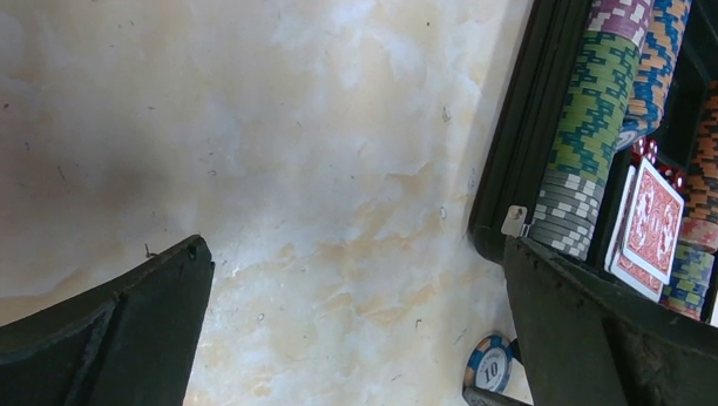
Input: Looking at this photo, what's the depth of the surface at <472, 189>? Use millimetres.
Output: 257 mm.
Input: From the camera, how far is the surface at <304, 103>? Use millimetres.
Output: 189 mm.
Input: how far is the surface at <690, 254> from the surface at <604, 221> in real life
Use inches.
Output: 4.4 in.
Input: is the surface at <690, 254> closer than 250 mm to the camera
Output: No.
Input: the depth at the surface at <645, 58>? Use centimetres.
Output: 27.3 cm.
